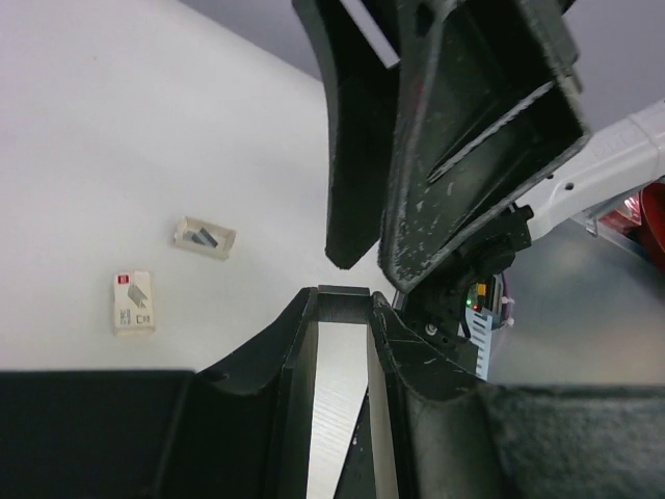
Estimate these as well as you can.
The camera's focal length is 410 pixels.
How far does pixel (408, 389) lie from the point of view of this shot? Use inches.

Around 2.5 inches

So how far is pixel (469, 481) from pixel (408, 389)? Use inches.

Around 1.1 inches

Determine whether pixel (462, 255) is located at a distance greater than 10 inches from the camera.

Yes

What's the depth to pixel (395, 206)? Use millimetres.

Around 128 millimetres

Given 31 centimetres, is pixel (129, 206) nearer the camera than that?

No

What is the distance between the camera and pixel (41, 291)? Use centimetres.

Around 33.8 centimetres

